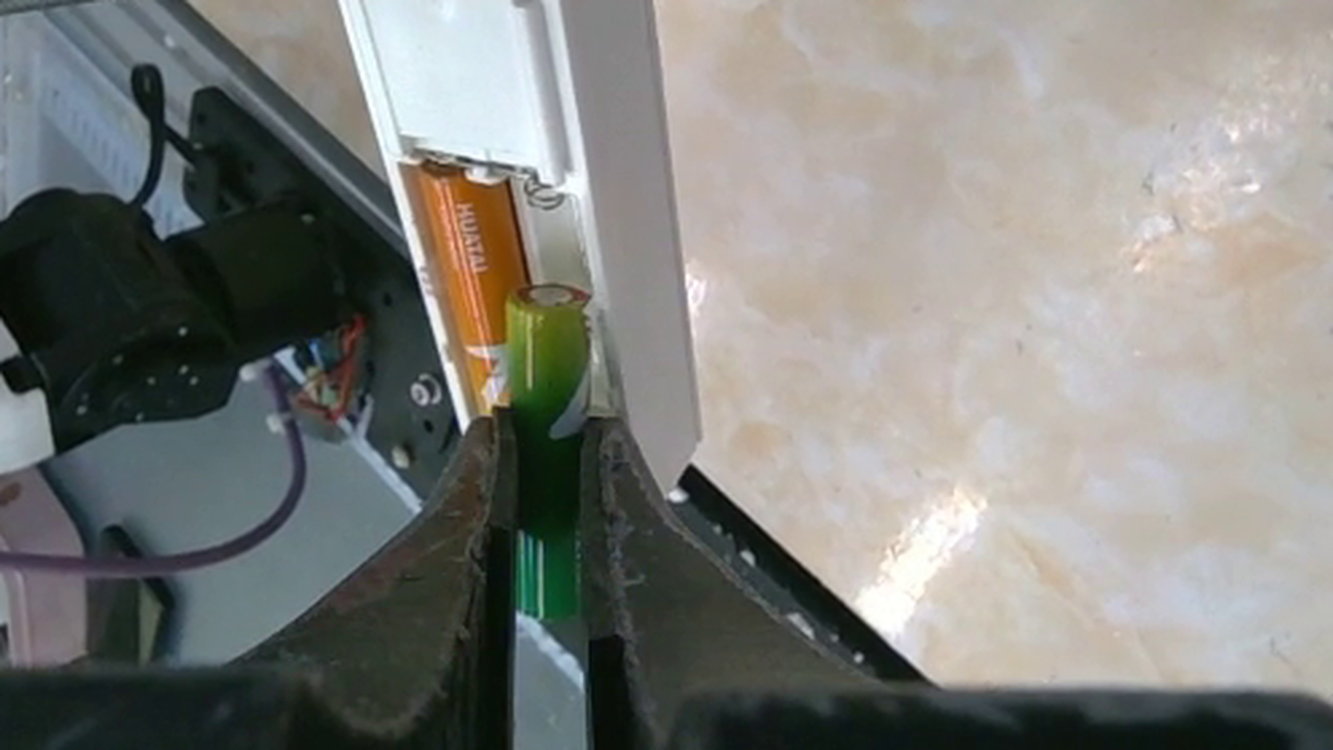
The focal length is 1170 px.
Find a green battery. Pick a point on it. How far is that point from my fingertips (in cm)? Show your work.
Where the fingertips would meet: at (558, 432), depth ~ 14.9 cm
Green battery: at (544, 305), depth ~ 13.4 cm
Ahead = object depth - fingertip depth = 13.4 - 14.9 = -1.5 cm
Right of the fingertips ~ -0.1 cm
Down from the fingertips ~ -1.7 cm
Straight-line distance = sqrt(ahead**2 + right**2 + down**2) = sqrt((-1.5)**2 + (-0.1)**2 + (-1.7)**2) = 2.3 cm
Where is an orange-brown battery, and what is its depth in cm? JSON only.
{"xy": [466, 208], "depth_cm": 13.7}
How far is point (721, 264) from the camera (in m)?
0.378
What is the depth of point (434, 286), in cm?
14.9
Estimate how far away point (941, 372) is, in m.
0.336
